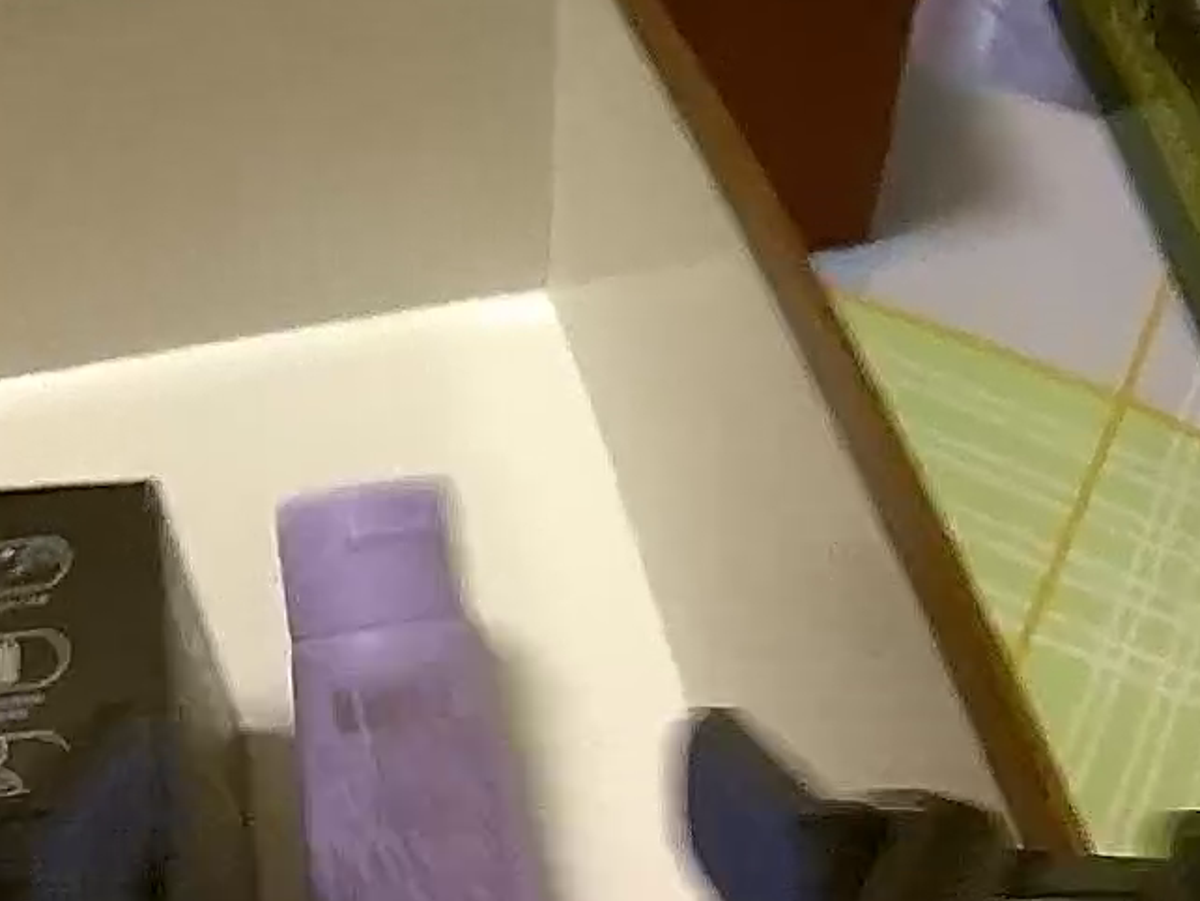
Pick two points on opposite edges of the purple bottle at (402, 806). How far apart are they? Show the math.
True span ~ 3.6 cm
Edges: (303, 816), (521, 796)
Span in pixels = sqrt((521 - 303)**2 + (816 - 796)**2) = 219 px
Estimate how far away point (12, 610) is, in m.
0.186
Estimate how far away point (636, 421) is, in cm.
26.6
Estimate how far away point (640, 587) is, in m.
0.275
